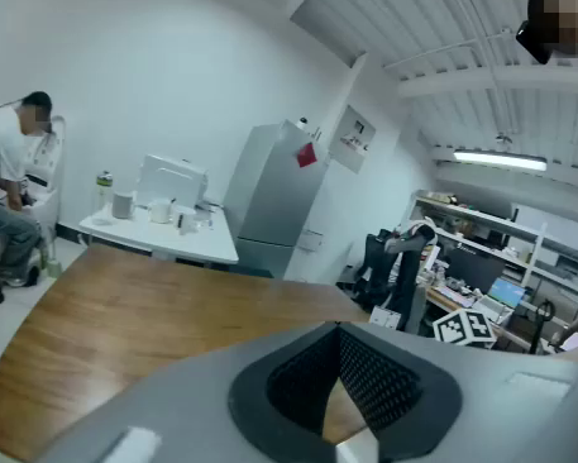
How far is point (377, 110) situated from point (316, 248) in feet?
5.894

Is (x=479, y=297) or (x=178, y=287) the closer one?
(x=178, y=287)

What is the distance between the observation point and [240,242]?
136.1cm

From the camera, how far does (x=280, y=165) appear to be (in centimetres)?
129.1

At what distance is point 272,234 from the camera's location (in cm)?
147.3

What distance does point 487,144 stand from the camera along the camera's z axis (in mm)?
1787

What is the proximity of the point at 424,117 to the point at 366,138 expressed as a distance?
1.358 meters

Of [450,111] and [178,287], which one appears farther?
[450,111]

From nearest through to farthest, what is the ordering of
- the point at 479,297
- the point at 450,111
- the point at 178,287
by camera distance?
the point at 178,287, the point at 479,297, the point at 450,111

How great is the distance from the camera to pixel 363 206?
225.2 cm

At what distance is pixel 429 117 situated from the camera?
2.110 meters

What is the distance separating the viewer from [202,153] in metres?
1.583

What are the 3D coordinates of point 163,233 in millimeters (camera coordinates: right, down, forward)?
(-520, 7, 760)

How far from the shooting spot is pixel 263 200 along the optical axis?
132.6cm

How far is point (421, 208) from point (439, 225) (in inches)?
20.12

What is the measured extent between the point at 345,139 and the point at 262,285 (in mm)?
1772

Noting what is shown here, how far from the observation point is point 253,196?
127.9cm

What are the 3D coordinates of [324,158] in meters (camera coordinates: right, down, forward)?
(0.267, -0.583, 1.454)

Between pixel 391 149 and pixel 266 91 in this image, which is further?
pixel 391 149

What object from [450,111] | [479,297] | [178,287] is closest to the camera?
[178,287]

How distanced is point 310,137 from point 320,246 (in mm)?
1230

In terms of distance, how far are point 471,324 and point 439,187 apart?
4163mm

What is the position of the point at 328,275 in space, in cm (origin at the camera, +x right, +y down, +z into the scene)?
(49.1, 56.4, 238.2)
